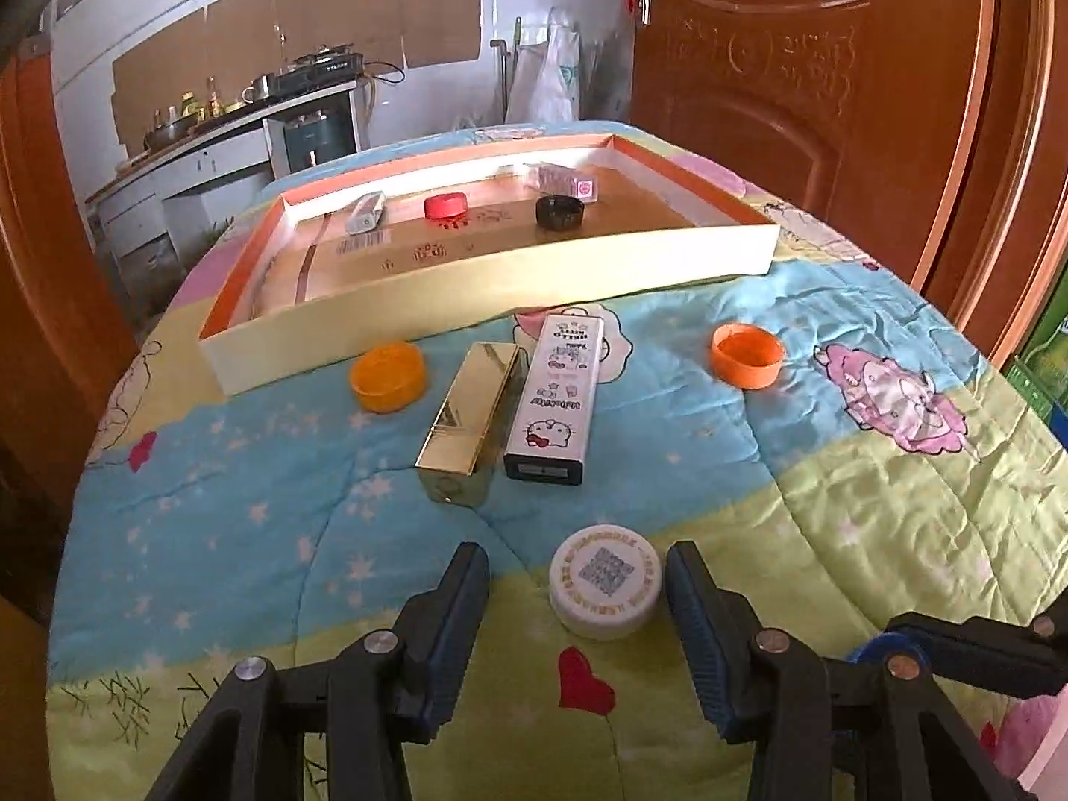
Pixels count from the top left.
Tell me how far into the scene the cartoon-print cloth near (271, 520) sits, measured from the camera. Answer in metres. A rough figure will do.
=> 0.13 m
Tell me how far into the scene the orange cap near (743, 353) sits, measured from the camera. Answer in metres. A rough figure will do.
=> 0.18 m
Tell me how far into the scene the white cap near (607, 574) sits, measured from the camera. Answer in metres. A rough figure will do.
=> 0.11 m
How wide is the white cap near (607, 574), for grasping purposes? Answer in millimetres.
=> 28 mm
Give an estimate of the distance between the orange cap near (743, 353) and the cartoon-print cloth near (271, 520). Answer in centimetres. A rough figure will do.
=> 19 cm
